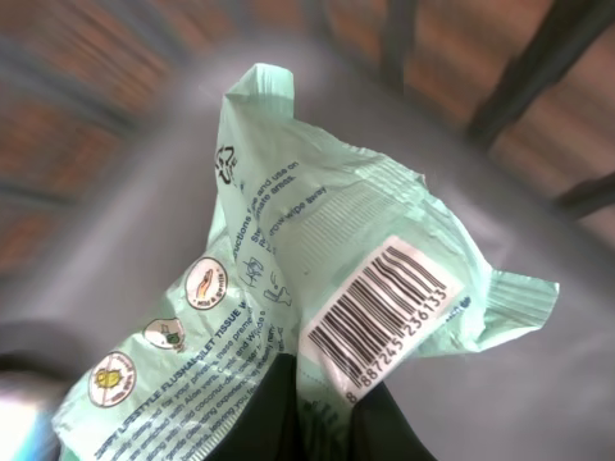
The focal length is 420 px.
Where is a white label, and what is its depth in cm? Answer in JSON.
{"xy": [374, 320], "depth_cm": 7.2}
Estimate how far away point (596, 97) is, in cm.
8.5
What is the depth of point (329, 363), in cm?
7.3
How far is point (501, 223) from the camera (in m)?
0.139
